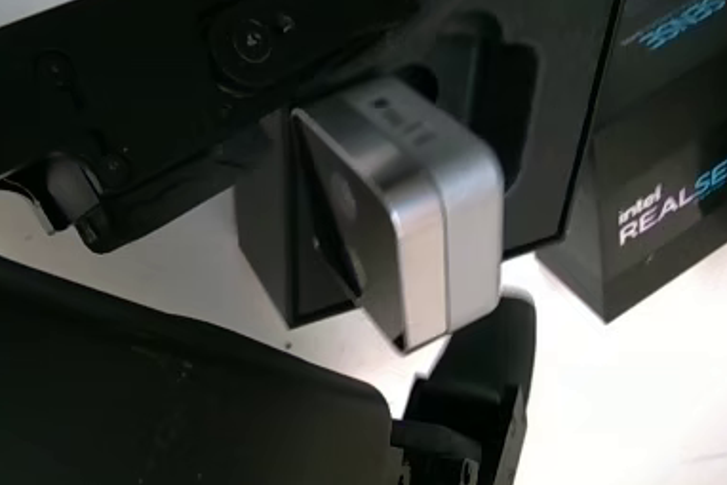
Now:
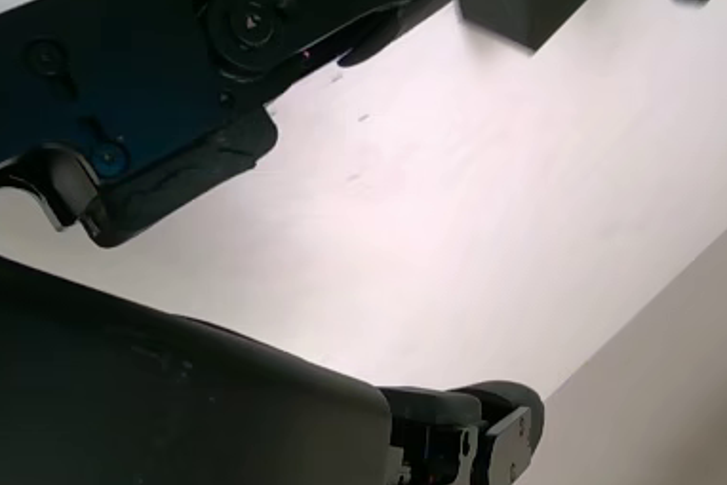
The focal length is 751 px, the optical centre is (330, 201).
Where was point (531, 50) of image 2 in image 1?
[606, 320]
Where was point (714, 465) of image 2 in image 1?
out of view
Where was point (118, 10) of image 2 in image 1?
on the gripper
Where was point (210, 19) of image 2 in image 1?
on the gripper
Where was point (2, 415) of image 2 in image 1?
on the gripper
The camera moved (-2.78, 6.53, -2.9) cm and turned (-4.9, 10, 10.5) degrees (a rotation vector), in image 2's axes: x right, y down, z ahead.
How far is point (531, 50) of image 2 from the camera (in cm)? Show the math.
Match in image 1: (606, 320)
Lens distortion: small
Without the rotation = (606, 320) rotated by (4.9, -10, -10.5) degrees = (474, 213)
Disparity in y = 213 - 50 = 163 px
Pixels from centre = 213 - 201 = 12 px
Depth = (focal length * move down - pixels from centre * move ahead) / disparity = (751 * 6.53 - 12 * (-2.9)) / 163 = (4904.03 - (-34.8)) / 163 = 4938.83 / 163 = 30.3 cm
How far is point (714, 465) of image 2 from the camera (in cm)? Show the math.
Match in image 1: out of view, so can't triangulate
Depth by eye ~ 68.4 cm
